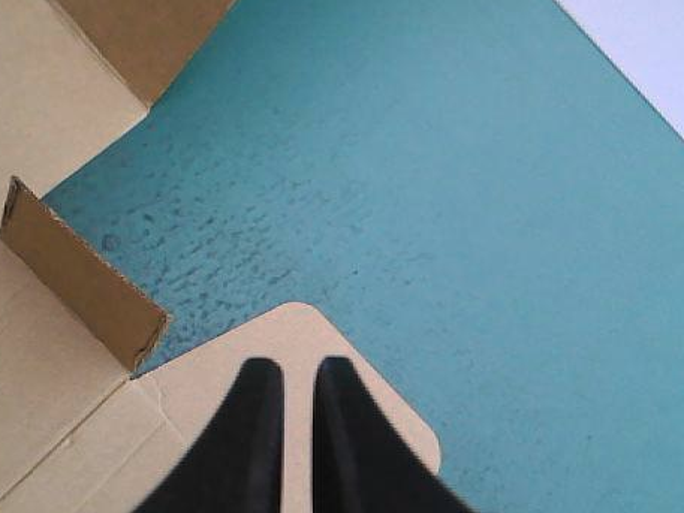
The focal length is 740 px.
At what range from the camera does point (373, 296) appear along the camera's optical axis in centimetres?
43.0

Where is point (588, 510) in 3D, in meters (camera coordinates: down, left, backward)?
(0.147, -0.142, -0.454)

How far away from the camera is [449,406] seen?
43.5 centimetres

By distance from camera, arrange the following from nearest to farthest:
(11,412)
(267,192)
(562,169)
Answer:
(11,412), (267,192), (562,169)

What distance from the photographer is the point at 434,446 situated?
427 mm

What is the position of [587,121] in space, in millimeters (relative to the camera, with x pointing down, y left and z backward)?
(-91, -164, -509)

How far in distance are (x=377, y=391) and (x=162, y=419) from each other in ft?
0.393

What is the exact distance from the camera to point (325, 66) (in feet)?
1.459

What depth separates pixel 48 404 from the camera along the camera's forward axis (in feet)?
1.172

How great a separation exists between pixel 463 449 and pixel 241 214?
183 mm

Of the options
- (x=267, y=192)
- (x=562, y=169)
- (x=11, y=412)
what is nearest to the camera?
(x=11, y=412)

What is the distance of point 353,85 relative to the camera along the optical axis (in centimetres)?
45.0

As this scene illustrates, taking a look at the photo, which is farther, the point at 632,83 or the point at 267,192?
the point at 632,83

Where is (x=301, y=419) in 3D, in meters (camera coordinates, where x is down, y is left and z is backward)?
(0.087, 0.022, -0.402)

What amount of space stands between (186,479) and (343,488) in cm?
1.7

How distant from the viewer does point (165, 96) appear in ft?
1.327

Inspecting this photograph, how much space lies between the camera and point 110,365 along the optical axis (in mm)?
369

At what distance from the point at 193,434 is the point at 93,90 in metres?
0.190

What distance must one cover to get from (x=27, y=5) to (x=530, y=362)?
353 millimetres

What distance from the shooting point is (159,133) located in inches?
15.71

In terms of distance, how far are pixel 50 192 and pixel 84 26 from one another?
0.096m

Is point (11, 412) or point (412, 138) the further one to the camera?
point (412, 138)
